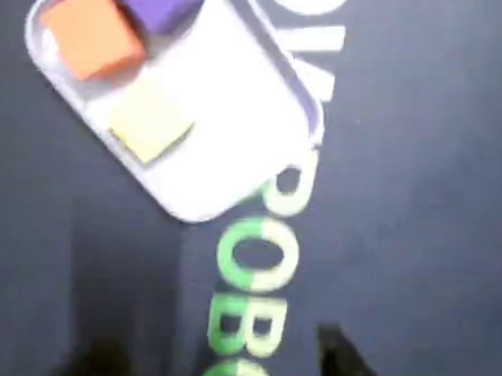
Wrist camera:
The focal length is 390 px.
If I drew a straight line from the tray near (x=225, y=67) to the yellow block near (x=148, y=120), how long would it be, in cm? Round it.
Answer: Roughly 4 centimetres.
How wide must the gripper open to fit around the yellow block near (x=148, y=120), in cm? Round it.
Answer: Roughly 3 centimetres.
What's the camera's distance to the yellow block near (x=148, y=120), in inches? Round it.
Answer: Roughly 7 inches.
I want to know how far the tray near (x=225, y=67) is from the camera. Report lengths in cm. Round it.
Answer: Roughly 17 centimetres.
